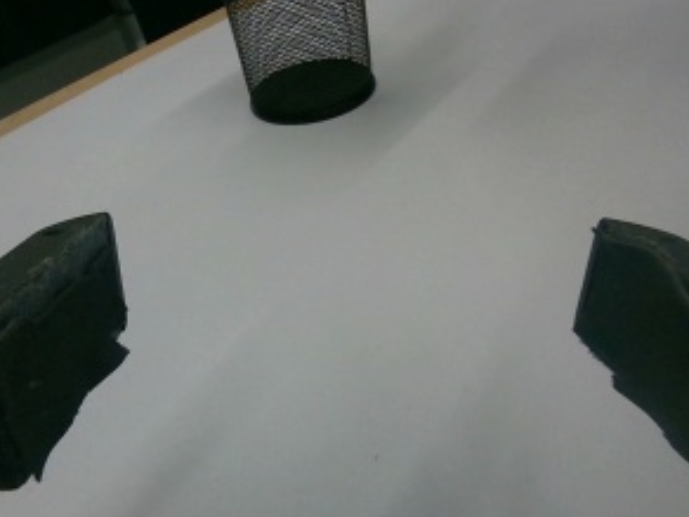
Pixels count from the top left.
The range from the camera to the spot at (232, 72) is forty centimetres.
Seen from the camera, of the spot at (657, 12) and the spot at (480, 234) the further one is the spot at (657, 12).
Measured point to point, the spot at (385, 123) and the spot at (480, 234) are eleven centimetres apart.
